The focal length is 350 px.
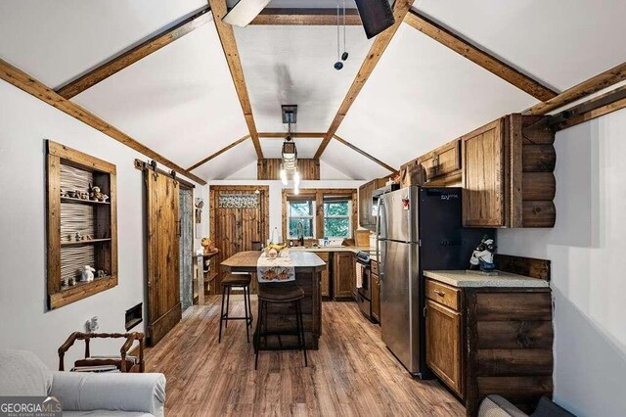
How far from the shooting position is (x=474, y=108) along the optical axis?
9.91 feet

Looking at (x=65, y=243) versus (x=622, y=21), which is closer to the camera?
(x=622, y=21)

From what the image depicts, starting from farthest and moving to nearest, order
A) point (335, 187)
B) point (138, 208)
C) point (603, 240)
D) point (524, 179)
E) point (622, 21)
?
point (335, 187)
point (138, 208)
point (524, 179)
point (603, 240)
point (622, 21)

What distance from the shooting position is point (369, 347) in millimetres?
3980

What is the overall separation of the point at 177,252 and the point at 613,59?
499cm

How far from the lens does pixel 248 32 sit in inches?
101

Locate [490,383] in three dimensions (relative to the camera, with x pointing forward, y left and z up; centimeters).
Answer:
(257, -130, -128)

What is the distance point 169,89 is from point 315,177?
4.29 metres

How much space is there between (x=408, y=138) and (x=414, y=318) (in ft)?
7.13

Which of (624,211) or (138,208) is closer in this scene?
(624,211)

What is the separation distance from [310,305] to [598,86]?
310 centimetres

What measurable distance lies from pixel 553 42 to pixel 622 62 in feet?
1.18

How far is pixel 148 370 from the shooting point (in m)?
3.33

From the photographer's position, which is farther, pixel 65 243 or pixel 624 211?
pixel 65 243

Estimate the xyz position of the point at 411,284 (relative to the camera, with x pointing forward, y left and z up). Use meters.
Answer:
(3.14, -0.88, -0.68)

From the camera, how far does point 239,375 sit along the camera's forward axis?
326 cm

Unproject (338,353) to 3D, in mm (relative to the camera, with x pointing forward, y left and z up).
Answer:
(3773, -278, -1558)

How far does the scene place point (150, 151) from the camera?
13.5 ft

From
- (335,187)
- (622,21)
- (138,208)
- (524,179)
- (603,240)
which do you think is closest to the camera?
(622,21)

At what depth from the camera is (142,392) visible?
72.4 inches

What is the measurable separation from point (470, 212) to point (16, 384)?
10.3 feet

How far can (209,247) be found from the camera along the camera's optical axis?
6715 mm

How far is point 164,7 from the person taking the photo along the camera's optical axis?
2104 mm
